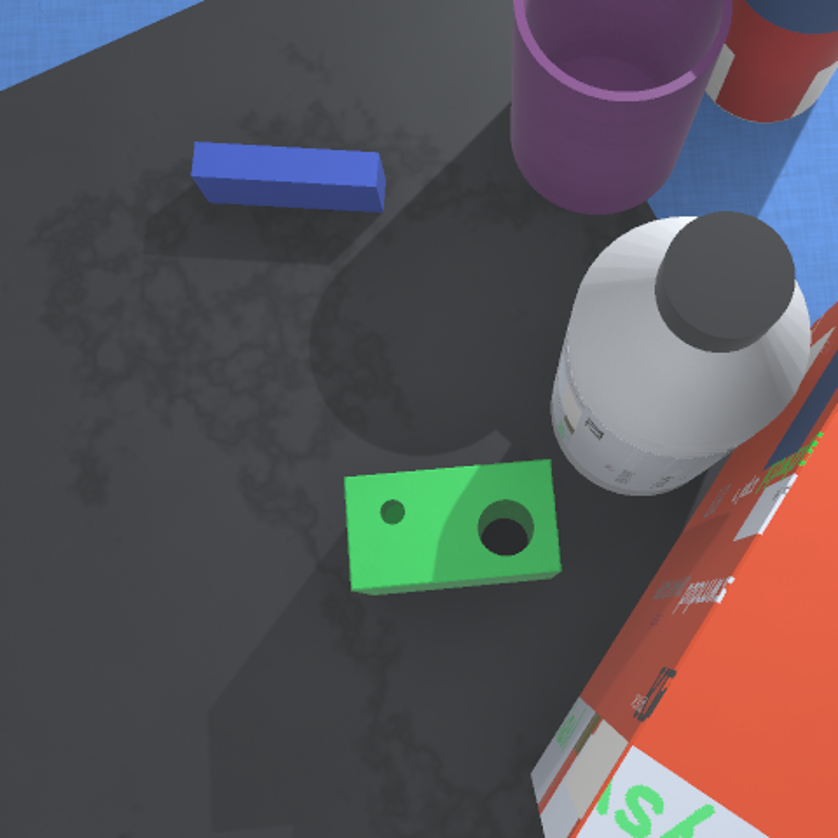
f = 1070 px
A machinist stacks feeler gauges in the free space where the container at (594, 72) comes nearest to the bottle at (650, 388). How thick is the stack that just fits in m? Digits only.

0.044

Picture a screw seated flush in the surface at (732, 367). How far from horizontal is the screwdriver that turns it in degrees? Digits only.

32

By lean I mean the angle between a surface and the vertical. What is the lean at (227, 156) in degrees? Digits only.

90

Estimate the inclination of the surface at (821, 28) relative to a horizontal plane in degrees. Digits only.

90

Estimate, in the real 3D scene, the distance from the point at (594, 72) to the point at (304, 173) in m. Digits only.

0.119

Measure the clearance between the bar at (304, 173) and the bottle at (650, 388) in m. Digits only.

0.089

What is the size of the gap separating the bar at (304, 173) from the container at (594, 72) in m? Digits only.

0.050

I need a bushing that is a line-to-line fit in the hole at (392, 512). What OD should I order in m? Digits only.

0.008

